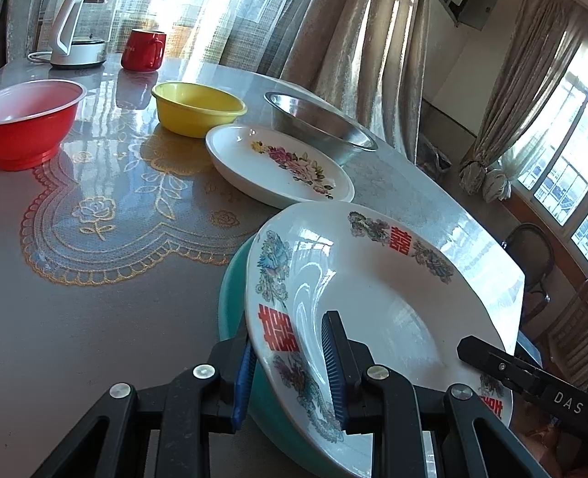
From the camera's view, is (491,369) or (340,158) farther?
(340,158)

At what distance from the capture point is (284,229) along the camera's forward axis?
0.487 feet

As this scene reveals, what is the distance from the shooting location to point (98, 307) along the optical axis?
0.373 ft

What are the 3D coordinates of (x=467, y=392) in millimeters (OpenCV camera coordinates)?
(51, 44, 61)

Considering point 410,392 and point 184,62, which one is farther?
point 184,62

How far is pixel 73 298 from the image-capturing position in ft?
0.360

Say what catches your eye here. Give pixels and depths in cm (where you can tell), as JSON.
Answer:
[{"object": "yellow bowl", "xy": [196, 108]}, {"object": "kettle", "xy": [80, 34]}, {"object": "steel bowl", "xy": [320, 126]}, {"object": "flowered white plate", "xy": [279, 167], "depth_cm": 30.2}, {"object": "red mug", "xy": [144, 51], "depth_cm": 39.4}, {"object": "red bowl", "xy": [27, 126]}]

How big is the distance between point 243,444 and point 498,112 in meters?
2.454

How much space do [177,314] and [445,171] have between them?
2.396 meters

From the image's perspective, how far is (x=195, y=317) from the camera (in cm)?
13.8

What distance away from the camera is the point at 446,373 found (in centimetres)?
15.3

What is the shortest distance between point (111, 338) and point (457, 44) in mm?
2818

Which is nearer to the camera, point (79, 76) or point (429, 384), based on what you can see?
point (429, 384)

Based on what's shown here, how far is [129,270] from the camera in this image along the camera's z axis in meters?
0.139

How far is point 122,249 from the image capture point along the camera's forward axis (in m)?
0.147

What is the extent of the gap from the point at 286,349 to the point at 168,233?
4.64 inches

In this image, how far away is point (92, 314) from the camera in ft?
0.360

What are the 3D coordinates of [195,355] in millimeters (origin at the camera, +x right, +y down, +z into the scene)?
(-48, 57, 123)
